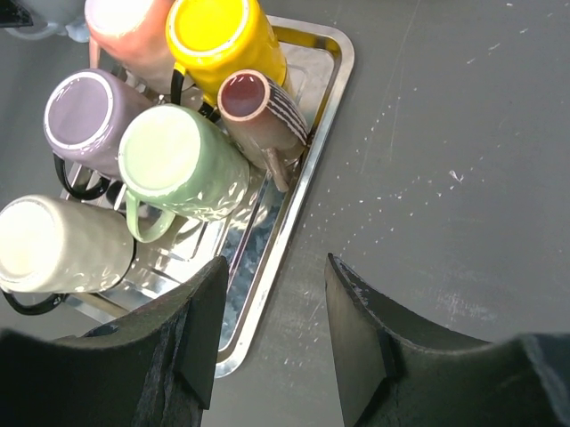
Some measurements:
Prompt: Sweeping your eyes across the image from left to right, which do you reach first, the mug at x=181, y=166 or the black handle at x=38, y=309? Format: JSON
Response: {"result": "the black handle"}

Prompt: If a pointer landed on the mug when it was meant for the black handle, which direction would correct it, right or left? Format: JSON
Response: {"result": "left"}

